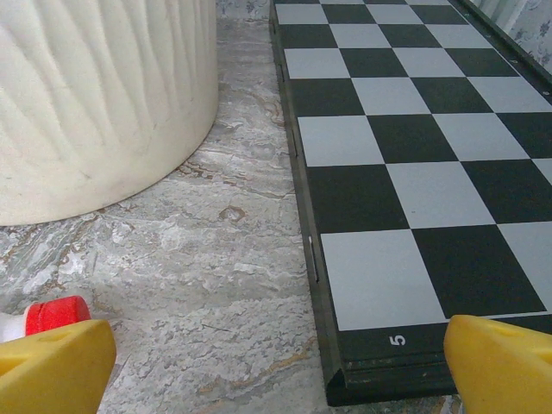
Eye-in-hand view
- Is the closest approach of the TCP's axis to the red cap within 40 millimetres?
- nope
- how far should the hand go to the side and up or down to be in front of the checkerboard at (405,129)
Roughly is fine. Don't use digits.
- seventy-one millimetres right, thirty-one millimetres up
